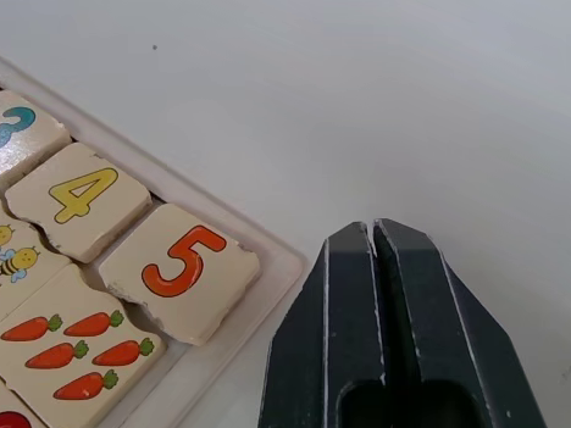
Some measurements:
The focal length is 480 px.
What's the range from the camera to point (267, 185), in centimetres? around 14 cm
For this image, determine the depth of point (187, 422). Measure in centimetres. around 11 cm
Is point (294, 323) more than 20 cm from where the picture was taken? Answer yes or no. no
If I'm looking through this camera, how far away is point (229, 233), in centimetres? around 13 cm
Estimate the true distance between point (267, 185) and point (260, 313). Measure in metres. around 0.04 m
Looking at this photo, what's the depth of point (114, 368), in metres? around 0.11 m
